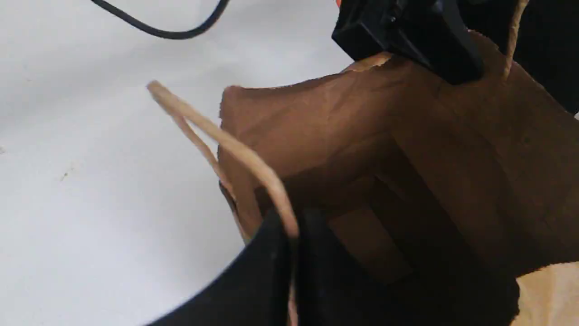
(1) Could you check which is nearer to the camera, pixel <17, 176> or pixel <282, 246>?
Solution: pixel <282, 246>
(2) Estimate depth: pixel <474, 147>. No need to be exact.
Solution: 30 centimetres
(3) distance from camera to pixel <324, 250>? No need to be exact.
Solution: 9 centimetres
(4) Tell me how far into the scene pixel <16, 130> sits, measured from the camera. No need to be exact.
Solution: 55 centimetres
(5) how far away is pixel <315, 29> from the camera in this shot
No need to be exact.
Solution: 65 centimetres
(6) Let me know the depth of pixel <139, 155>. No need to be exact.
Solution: 52 centimetres
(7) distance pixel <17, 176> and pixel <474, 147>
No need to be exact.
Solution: 51 centimetres
